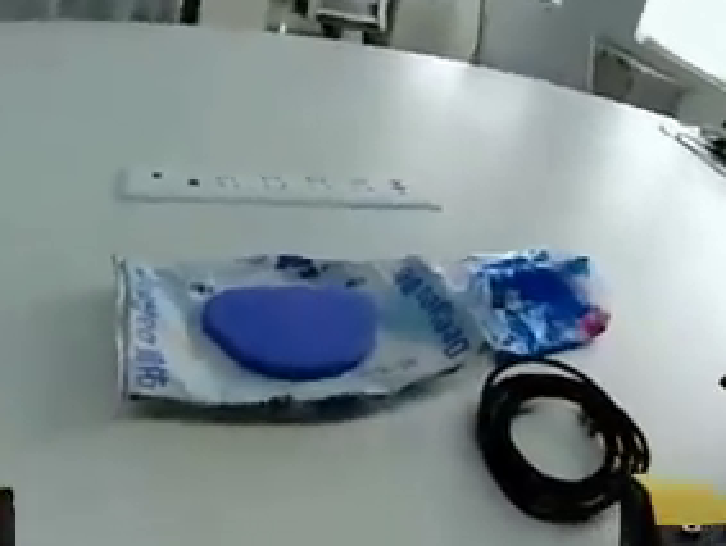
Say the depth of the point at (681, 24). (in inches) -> 84.3 inches
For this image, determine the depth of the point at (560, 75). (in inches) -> 56.2 inches
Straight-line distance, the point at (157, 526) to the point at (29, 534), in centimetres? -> 5.9 centimetres
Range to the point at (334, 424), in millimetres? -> 281 millimetres
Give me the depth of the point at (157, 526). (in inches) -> 8.1 inches
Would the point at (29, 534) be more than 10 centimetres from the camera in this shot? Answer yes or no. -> Yes
